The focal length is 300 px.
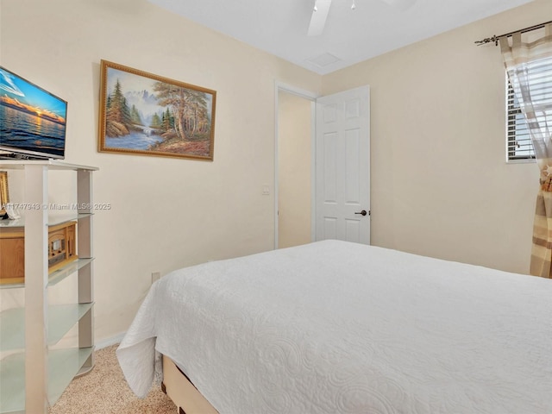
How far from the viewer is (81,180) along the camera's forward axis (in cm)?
199

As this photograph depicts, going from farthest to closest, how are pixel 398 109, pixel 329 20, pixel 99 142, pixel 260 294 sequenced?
pixel 398 109 → pixel 329 20 → pixel 99 142 → pixel 260 294

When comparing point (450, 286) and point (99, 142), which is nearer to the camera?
point (450, 286)

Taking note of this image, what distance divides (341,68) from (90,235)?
3.23 m

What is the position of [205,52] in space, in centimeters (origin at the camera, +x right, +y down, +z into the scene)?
(-66, -145, 280)

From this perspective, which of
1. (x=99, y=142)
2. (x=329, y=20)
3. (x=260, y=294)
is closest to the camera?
(x=260, y=294)

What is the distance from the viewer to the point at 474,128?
2650 mm

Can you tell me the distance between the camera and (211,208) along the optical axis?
2.89m

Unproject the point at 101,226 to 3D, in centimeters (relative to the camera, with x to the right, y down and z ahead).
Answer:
(-132, 15, 225)

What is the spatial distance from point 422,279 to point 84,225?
2067 millimetres

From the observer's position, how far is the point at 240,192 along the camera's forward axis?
312 cm

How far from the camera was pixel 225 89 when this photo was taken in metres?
2.96

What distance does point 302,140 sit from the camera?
418cm

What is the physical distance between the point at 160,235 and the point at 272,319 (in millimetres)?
1796

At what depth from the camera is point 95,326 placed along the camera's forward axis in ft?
7.37

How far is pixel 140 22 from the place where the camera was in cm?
240

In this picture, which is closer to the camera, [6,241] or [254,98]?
[6,241]

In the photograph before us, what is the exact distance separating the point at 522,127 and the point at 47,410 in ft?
11.7

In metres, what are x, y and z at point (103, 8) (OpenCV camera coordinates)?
(-1.29, -1.48, 2.22)

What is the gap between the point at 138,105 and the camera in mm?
2379

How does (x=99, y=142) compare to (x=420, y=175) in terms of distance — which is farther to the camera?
(x=420, y=175)

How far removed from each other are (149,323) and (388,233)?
2.58 metres

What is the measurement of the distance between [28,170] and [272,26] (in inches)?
91.9
